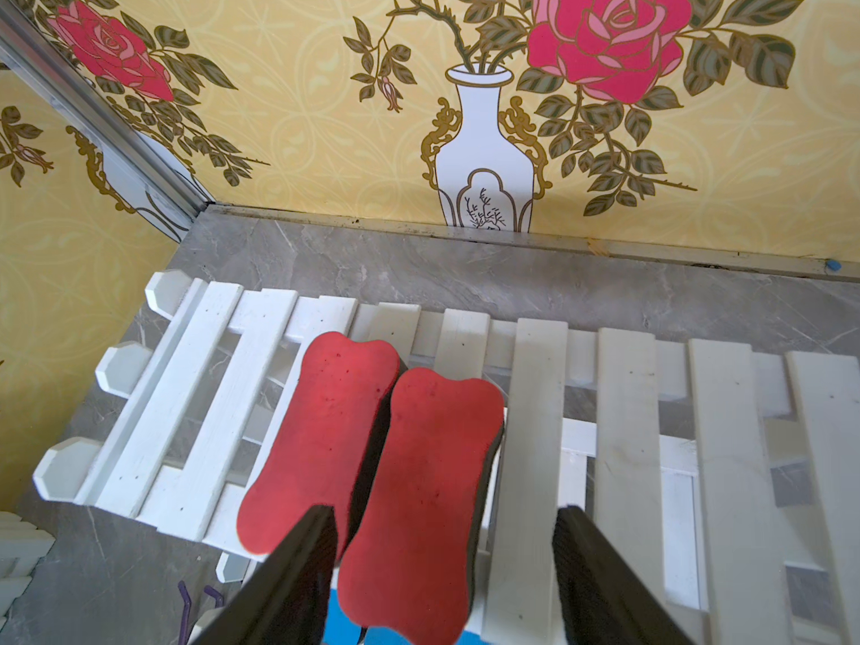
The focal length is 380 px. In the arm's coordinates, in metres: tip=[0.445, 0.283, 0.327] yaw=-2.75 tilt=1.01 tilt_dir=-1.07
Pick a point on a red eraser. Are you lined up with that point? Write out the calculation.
Red eraser: at (409, 558)
Going straight down, the gripper lands at: (447, 529)
Error right in the image ≈ -0.010 m
Error up in the image ≈ -0.007 m
Image right, in the arm's axes = (cos(yaw), sin(yaw)) = (cos(-2.75), sin(-2.75)) = (-0.924, -0.382)
Image up, in the arm's axes = (-sin(yaw), cos(yaw)) = (0.382, -0.924)
Move = error right · image right + error up · image up = -0.010 · (-0.924, -0.382) + (-0.007) · (0.382, -0.924) = (0.007, 0.010) m
Goal = tip + move = (0.445, 0.283) + (0.007, 0.010) = (0.452, 0.293) m
Distance to move = √(0.007² + 0.010²) = 0.012 m
Lined up (within 0.02 m)? 0.012 < 0.02, so yes
